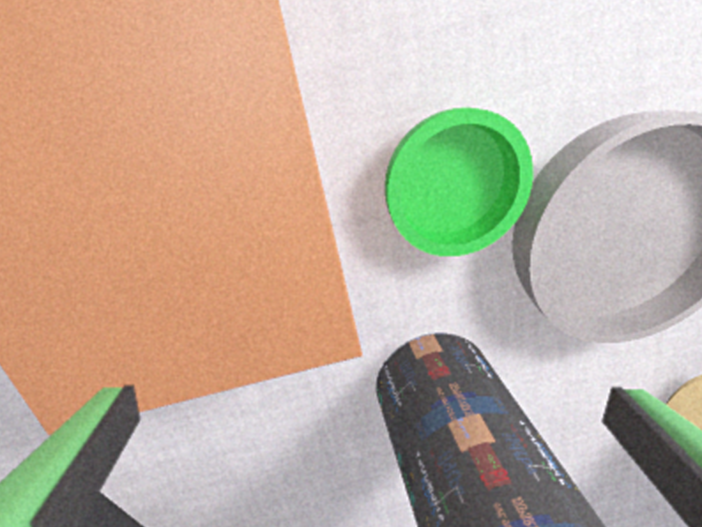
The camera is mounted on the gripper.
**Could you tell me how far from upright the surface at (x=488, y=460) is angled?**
Approx. 0 degrees.

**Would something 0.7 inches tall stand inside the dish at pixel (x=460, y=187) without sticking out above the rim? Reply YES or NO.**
NO.

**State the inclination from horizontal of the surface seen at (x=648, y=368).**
Approx. 0 degrees.

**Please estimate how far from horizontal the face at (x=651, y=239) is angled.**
Approx. 0 degrees.

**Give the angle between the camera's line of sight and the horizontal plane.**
Approx. 66 degrees.

